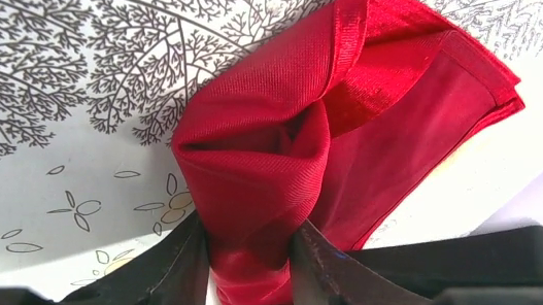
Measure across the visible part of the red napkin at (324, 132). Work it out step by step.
Real span: about 10.5 cm
Opposite edges: (209, 239), (447, 21)
Span in pixels = sqrt((447 - 209)^2 + (239 - 21)^2) = 323 px
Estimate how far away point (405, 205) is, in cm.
29.2
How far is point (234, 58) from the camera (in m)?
0.102
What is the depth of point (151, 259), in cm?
9.6
